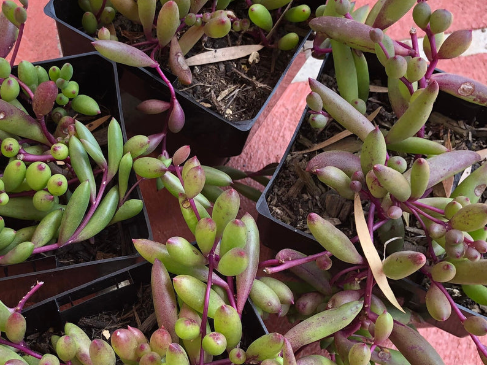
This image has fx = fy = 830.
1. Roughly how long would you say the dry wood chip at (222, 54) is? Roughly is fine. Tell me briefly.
close to 3 cm
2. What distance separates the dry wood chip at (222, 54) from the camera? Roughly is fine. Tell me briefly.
The camera is 35 cm from the dry wood chip at (222, 54).
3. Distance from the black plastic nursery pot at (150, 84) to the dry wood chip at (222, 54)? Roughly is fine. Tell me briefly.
The distance is about 4 cm.
